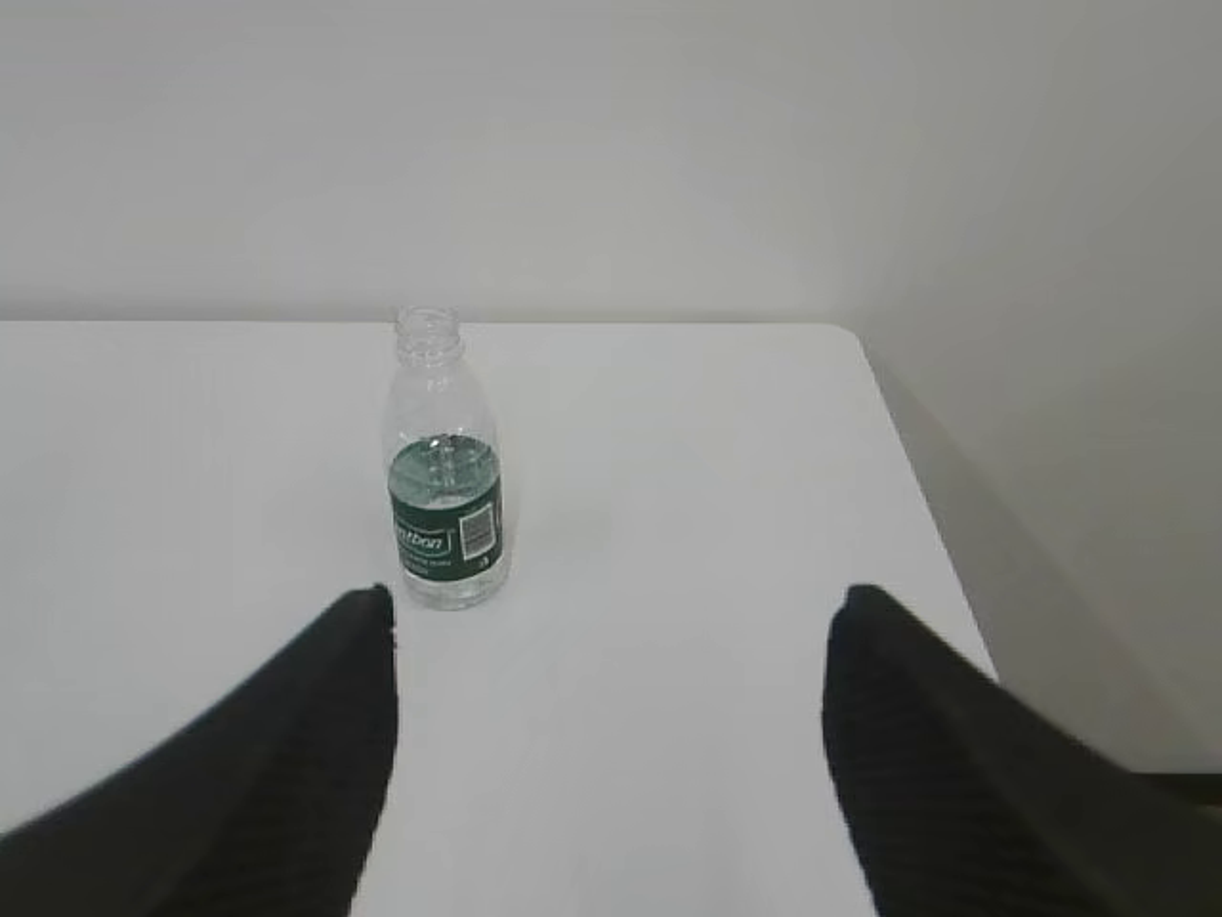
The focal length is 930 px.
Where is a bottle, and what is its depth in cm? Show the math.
Position in the image: (440, 434)
Opposite edges: (387, 464), (496, 451)
Size in the image = √((496 - 387)² + (464 - 451)²) = 110 px
True size ≈ 5.5 cm
Distance = focal length · true size / size in the image = 930 · 5.5 / 110 = 46.5 cm
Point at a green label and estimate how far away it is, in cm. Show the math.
Position in the image: (447, 545)
Opposite edges: (398, 540), (500, 527)
Size in the image = √((500 - 398)² + (540 - 527)²) = 103 px
True size ≈ 5.4 cm
Distance = focal length · true size / size in the image = 930 · 5.4 / 103 = 48.8 cm
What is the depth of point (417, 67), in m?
0.651
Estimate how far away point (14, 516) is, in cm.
57.1
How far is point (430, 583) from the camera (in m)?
0.504
